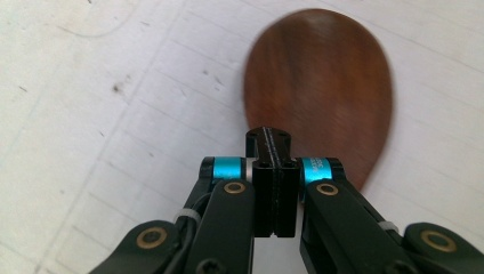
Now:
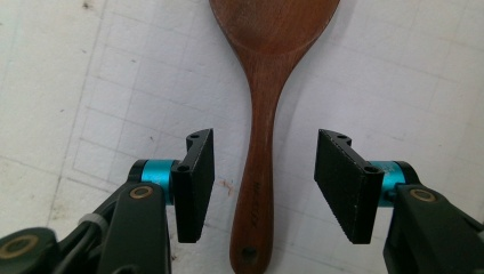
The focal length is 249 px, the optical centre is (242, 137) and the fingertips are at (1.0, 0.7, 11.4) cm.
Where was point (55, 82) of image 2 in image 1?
[63, 160]
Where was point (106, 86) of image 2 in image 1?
[117, 175]
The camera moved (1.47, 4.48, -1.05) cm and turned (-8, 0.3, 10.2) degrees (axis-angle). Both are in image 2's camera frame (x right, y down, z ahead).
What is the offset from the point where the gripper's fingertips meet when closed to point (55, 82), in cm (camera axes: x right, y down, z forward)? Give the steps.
In image 1: (63, 160)
Lens distortion: small
Corrected for the turn = (63, 160) rotated by (8, -0.3, -10.2) degrees = (67, 157)
Parallax in y = 157 - 82 = 75 px
Pixels from centre = 157 - 137 = 20 px
Depth = (focal length · move down - pixels from centre · move ahead) / parallax = (249 · 4.48 - 20 · (-1.05)) / 75 = (1115.52 - (-21)) / 75 = 1136.52 / 75 = 15.2 cm
Right of the camera ≈ -11.6 cm
Down from the camera ≈ -3.4 cm
Offset = (right, down, depth) - fingertips = (-11.6, -3.4, 15.2) - (1.0, 0.7, 11.4) = (-12.6, -4.1, 3.8) cm
If I closed now, would that point be between the fingertips? no
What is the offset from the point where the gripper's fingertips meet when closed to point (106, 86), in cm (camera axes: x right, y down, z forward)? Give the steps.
In image 1: (117, 175)
Lens distortion: small
Corrected for the turn = (117, 175) rotated by (8, -0.3, -10.2) degrees = (123, 161)
Parallax in y = 161 - 86 = 75 px
Pixels from centre = 161 - 137 = 24 px
Depth = (focal length · move down - pixels from centre · move ahead) / parallax = (249 · 4.48 - 24 · (-1.05)) / 75 = (1115.52 - (-25.2)) / 75 = 1140.72 / 75 = 15.2 cm
Right of the camera = (x - centre x) · depth / focal length = (106 - 242) · 15.2 / 249 = -8.3 cm
Down from the camera = (y - centre y) · depth / focal length = (86 - 137) · 15.2 / 249 = -3.1 cm
Offset = (right, down, depth) - fingertips = (-8.3, -3.1, 15.2) - (1.0, 0.7, 11.4) = (-9.3, -3.8, 3.8) cm
If I closed now, would that point be between the fingertips? no
